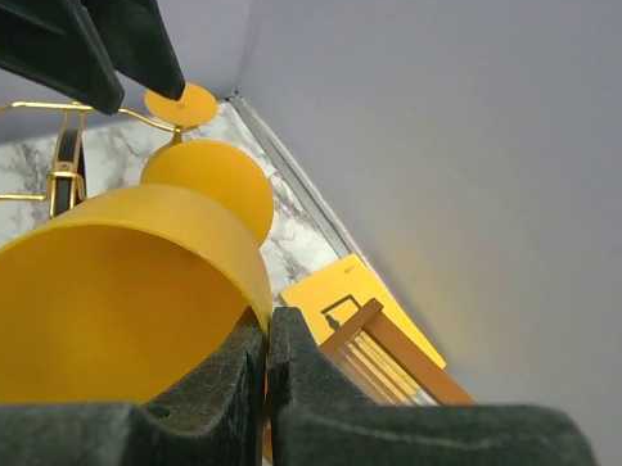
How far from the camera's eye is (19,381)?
0.466 feet

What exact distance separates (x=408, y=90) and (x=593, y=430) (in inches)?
17.95

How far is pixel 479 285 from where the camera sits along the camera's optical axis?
64.4 centimetres

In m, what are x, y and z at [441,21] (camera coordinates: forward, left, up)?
(0.577, -0.146, 0.237)

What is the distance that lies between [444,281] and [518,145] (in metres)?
0.22

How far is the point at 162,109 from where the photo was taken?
0.51 m

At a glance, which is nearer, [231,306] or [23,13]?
[231,306]

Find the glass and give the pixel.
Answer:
(100, 302)

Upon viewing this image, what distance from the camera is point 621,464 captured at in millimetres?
553

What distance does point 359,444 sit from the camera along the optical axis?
0.03 m

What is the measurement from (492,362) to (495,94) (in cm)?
34.0

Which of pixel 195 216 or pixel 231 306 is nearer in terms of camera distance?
pixel 195 216

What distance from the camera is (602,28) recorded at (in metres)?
0.45

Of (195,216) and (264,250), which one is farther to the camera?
(264,250)

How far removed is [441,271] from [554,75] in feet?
0.95

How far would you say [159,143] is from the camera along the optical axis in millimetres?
834

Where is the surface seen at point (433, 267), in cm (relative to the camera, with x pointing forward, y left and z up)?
(70.2, -16.9, -4.8)

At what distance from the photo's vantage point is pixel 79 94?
0.731ft
